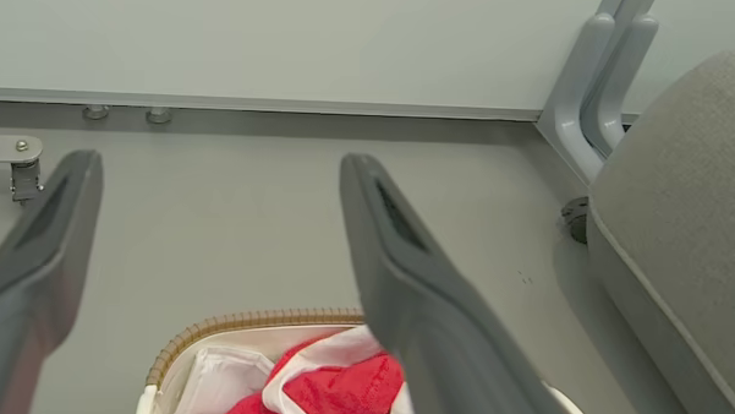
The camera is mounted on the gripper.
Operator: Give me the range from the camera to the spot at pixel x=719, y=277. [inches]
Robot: 24.1 inches
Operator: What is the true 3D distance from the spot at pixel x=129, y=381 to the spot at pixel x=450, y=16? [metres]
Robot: 0.625 metres
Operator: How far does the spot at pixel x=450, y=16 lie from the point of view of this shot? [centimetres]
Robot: 85.3 centimetres
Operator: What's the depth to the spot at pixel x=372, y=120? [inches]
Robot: 40.9 inches
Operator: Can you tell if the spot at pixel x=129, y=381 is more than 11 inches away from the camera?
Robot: Yes
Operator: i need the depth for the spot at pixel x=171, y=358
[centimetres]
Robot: 43.0 centimetres
